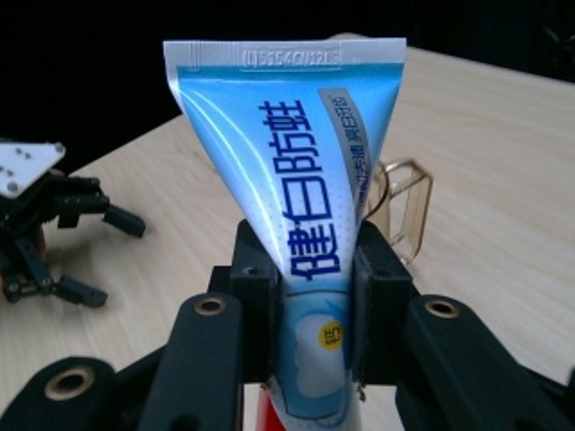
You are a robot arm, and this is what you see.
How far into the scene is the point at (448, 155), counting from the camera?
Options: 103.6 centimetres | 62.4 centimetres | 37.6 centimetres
37.6 centimetres

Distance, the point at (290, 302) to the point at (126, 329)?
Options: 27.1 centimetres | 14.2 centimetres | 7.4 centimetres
27.1 centimetres

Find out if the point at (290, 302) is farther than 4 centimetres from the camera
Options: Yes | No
Yes

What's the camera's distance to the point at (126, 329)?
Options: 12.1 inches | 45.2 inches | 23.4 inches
12.1 inches

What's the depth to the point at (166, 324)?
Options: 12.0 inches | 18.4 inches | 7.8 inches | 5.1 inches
12.0 inches

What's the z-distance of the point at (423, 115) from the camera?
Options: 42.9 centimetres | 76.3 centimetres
42.9 centimetres

